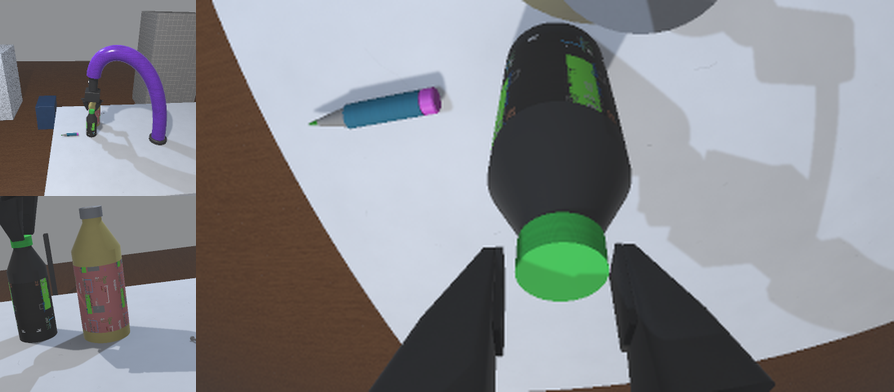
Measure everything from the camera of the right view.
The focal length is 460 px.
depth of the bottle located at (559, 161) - 16 cm
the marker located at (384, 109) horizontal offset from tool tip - 9 cm to the left
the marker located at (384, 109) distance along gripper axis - 14 cm
